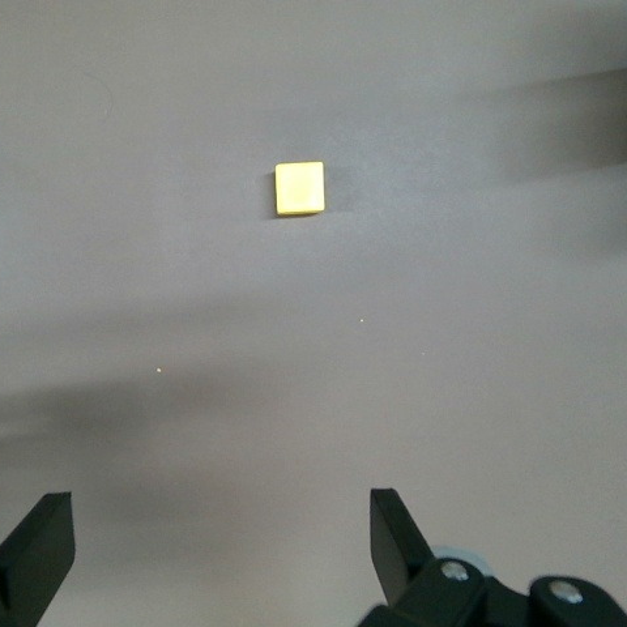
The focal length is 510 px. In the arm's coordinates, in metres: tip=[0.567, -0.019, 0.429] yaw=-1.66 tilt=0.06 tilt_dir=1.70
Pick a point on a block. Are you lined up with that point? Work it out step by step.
Block: pixel (299, 188)
Where the gripper would land: (263, 320)
Offset right in the picture: about 0.040 m
Offset up in the picture: about 0.142 m
Picture right, in the arm's axes = (cos(yaw), sin(yaw)) = (cos(-1.66), sin(-1.66)) = (-0.089, -0.996)
Picture up, in the arm's axes = (-sin(yaw), cos(yaw)) = (0.996, -0.089)
Move = offset right * picture right + offset up * picture up = 0.040 * (-0.089, -0.996) + 0.142 * (0.996, -0.089) = (0.138, -0.052) m
Target = tip + move = (0.567, -0.019) + (0.138, -0.052) = (0.705, -0.071) m
Length of the move = sqrt(0.138^2 + (-0.052)^2) = 0.147 m
Lined up (within 0.02 m)? 0.147 >= 0.02, so no
